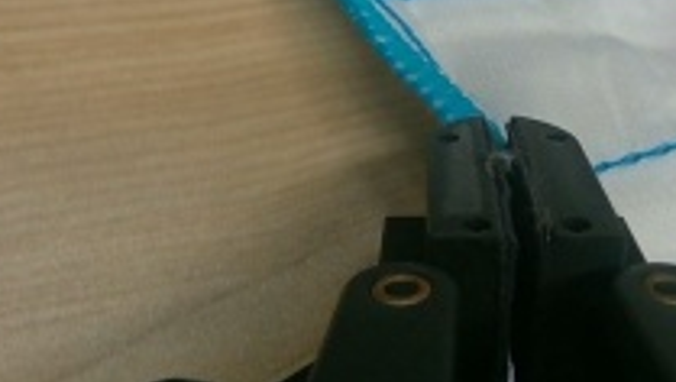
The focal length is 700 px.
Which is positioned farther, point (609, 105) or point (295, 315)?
point (609, 105)

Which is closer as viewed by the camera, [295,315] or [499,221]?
[499,221]

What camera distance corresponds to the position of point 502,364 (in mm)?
81

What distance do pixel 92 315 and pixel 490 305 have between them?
5.8 cm

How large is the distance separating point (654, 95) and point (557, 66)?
0.81 inches

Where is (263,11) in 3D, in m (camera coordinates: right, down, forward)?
(-0.013, -0.033, 0.132)

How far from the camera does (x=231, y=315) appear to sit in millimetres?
107

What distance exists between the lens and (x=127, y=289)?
0.107 metres

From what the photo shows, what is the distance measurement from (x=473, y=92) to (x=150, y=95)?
0.054 meters

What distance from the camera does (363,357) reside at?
0.063 metres

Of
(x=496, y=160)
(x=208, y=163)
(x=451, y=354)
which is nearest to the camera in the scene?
(x=451, y=354)

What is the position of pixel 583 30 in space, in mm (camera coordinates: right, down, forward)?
(51, -33, 138)

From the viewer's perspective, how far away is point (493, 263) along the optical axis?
0.077 meters

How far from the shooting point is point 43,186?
0.113 meters

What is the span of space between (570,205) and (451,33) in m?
0.063

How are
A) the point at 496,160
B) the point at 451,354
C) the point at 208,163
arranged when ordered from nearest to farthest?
1. the point at 451,354
2. the point at 496,160
3. the point at 208,163

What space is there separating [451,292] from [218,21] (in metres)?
0.079

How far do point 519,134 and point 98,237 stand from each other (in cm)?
6.4

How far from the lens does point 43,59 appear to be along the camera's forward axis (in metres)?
0.122

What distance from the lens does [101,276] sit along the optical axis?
0.352ft

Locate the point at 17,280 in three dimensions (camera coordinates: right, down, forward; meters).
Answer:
(-0.045, 0.012, 0.106)

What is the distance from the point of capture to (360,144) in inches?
4.77
